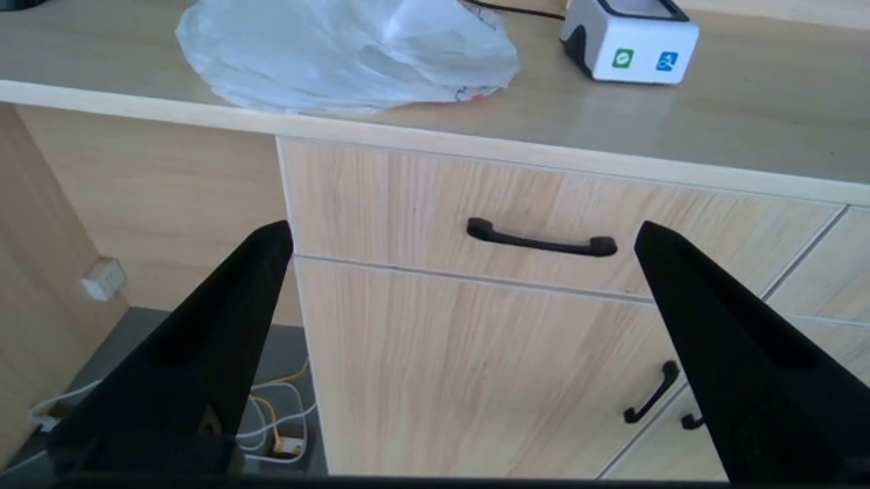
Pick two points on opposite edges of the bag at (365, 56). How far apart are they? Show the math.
True span ≈ 26.7 cm
Edge pixels: (185, 56), (515, 56)
Span in pixels = 515 - 185 = 330 px
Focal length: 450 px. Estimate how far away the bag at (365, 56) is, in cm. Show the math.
Depth = focal length · true span / span in pixels = 450 · 26.7 / 330 = 36.4 cm
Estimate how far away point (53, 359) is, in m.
1.155
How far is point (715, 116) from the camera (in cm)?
36.7
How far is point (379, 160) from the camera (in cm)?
35.9
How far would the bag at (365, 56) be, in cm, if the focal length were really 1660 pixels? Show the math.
Depth = focal length · true span / span in pixels = 1660 · 26.7 / 330 = 134.3 cm
